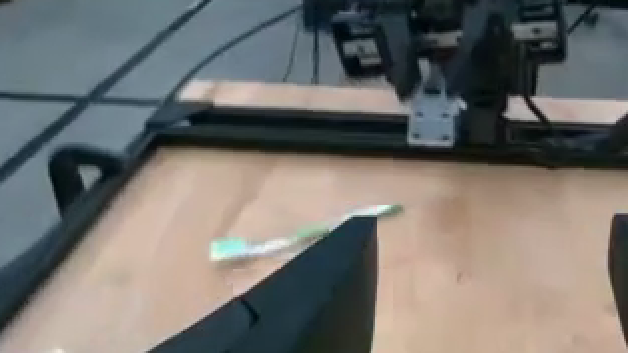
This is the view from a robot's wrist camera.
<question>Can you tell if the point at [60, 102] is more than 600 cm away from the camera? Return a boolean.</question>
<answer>false</answer>
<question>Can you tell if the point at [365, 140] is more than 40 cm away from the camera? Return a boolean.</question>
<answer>true</answer>
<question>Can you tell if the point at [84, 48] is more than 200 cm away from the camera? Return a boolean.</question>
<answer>true</answer>
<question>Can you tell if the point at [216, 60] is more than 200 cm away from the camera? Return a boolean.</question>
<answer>true</answer>
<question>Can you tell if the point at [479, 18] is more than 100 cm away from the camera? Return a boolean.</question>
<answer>false</answer>
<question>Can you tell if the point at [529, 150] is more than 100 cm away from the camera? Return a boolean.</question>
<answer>false</answer>
